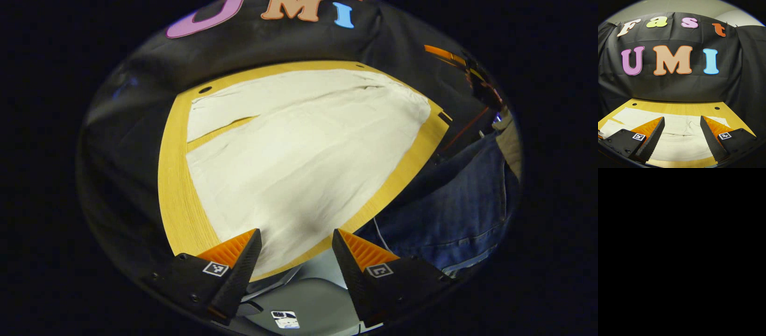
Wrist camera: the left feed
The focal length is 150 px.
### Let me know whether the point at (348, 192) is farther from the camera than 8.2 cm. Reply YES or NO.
YES

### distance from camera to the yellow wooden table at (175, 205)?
Maybe 16.5 cm.

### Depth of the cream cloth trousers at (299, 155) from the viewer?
21.8 cm, roughly.

